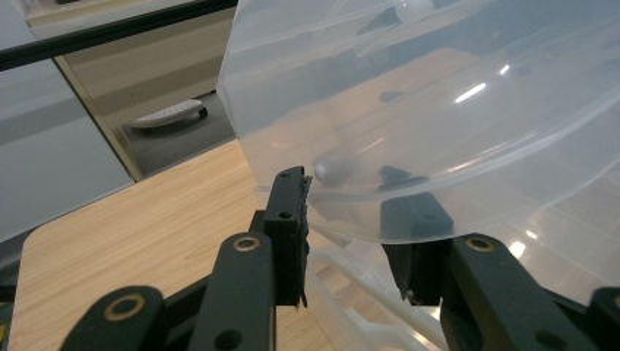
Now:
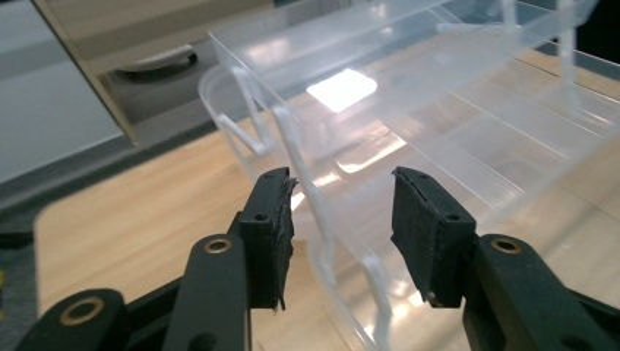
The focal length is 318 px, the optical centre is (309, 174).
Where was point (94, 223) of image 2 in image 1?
[80, 238]
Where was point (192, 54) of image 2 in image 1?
[202, 109]
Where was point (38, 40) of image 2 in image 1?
[60, 99]
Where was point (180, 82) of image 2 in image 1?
[191, 135]
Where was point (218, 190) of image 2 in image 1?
[205, 201]
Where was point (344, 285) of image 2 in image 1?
[328, 280]
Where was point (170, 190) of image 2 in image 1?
[158, 204]
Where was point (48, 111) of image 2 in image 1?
[65, 164]
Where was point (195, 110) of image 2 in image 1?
hidden
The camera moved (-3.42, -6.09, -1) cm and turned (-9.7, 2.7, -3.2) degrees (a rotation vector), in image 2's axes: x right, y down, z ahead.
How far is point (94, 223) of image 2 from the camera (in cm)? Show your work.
Match in image 1: (80, 238)
Lens distortion: small
With the camera's turn undone = (80, 238) rotated by (9.7, -2.7, 3.2) degrees = (59, 171)
Shift in y = 171 - 223 = -52 px
Pixels from centre = 171 - 174 = -3 px
Depth = (focal length * move down - pixels from centre * move ahead) / shift = (318 * (-6.09) - (-3) * (-1)) / (-52) = (-1936.62 - 3) / (-52) = -1939.62 / (-52) = 37.3 cm
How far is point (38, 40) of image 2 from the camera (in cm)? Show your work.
Match in image 1: (60, 99)
Lens distortion: small
With the camera's turn undone = (60, 99) rotated by (9.7, -2.7, 3.2) degrees = (25, 19)
Shift in y = 19 - 40 = -21 px
Pixels from centre = 19 - 174 = -155 px
Depth = (focal length * move down - pixels from centre * move ahead) / shift = (318 * (-6.09) - (-155) * (-1)) / (-21) = (-1936.62 - 155) / (-21) = -2091.62 / (-21) = 99.6 cm
